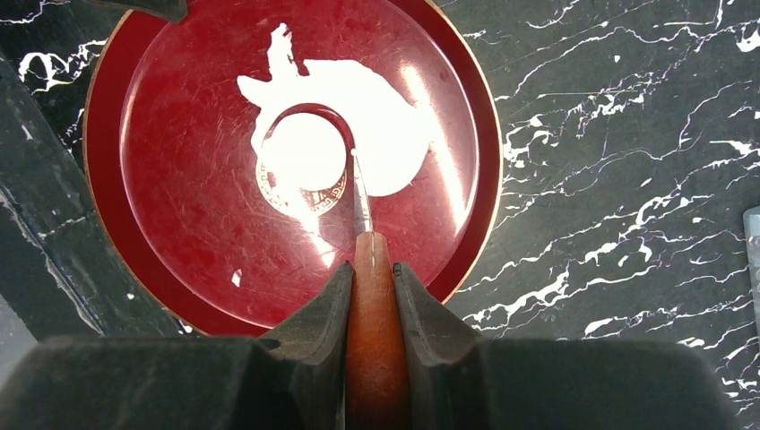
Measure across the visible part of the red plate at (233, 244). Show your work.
Physical size ~ 30.6 cm
Edges: (87, 167), (500, 167)
Size in the image = 500 - 87 = 413 px
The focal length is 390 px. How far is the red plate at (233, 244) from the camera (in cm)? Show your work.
Depth = focal length * physical size / size in the image = 390 * 30.6 / 413 = 28.9 cm
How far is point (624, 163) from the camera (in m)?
0.311
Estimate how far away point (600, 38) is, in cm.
28.5
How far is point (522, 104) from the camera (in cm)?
29.7
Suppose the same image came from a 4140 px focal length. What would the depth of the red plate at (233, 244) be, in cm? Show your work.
Depth = focal length * physical size / size in the image = 4140 * 30.6 / 413 = 306.7 cm
